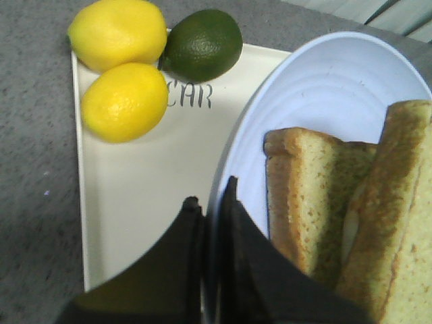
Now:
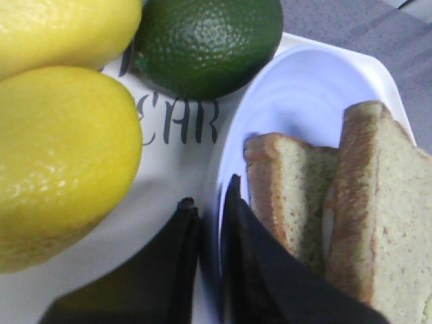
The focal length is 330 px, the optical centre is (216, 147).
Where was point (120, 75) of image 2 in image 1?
[158, 69]
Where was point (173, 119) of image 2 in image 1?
[185, 94]
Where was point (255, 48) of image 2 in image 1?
[224, 52]
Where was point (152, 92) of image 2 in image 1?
[174, 79]
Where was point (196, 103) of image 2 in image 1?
[198, 86]
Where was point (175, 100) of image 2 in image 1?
[186, 84]
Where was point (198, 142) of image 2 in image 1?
[200, 106]
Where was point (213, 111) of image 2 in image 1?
[209, 90]
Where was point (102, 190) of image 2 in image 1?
[152, 108]
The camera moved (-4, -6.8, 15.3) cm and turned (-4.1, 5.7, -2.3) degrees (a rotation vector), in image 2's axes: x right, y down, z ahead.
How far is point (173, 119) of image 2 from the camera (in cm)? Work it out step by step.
Same point in image 1: (185, 94)
Lens distortion: small
Corrected for the turn = (185, 94) rotated by (4.1, -5.7, 2.3) degrees = (153, 67)
Shift in y = 67 - 119 = -52 px
Pixels from centre = 67 - 147 = -80 px
Depth = (focal length · move down - pixels from centre · move ahead) / shift = (330 · (-6.8) - (-80) · 15.3) / (-52) = (-2244 - (-1224)) / (-52) = -1020 / (-52) = 19.6 cm
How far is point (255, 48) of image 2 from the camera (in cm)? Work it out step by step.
Same point in image 1: (224, 52)
Lens distortion: small
Corrected for the turn = (224, 52) rotated by (4.1, -5.7, 2.3) degrees = (195, 25)
Shift in x = 195 - 255 = -60 px
Pixels from centre = 195 - 216 = -21 px
Depth = (focal length · move right - pixels from centre · move ahead) / shift = (330 · (-4) - (-21) · 15.3) / (-60) = (-1320 - (-321.3)) / (-60) = -998.7 / (-60) = 16.6 cm
